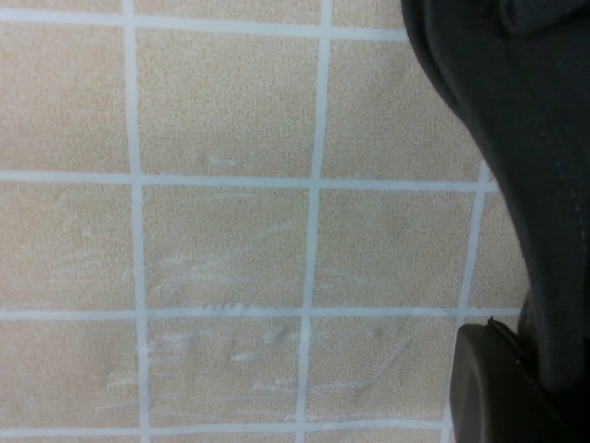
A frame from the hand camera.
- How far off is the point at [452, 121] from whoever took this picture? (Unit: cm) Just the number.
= 16.0
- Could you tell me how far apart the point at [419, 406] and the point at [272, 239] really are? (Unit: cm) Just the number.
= 7.7
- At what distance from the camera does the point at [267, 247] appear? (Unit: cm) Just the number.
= 16.6
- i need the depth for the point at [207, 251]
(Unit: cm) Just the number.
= 16.4
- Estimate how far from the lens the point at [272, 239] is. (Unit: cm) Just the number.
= 16.5
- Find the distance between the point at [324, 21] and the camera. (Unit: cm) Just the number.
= 14.8
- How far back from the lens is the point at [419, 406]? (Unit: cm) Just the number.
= 18.6
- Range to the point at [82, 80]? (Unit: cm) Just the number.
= 14.6
